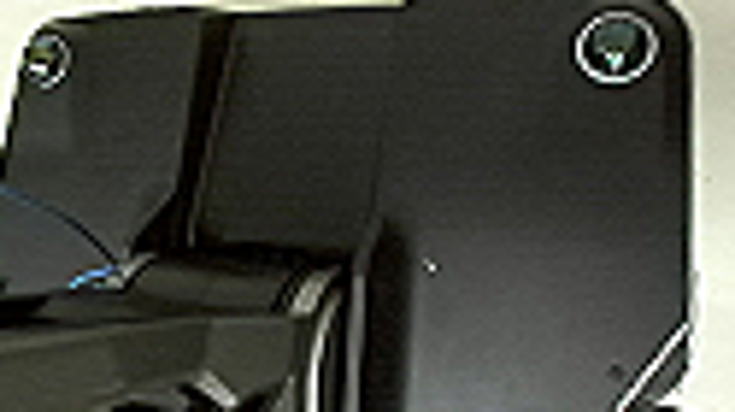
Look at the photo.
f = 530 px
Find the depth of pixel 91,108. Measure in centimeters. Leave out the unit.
53.1
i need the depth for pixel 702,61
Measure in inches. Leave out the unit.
23.5
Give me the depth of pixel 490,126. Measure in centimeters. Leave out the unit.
40.4
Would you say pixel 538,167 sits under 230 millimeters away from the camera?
no
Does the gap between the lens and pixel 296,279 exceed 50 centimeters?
no
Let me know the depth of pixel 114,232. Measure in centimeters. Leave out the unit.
50.0
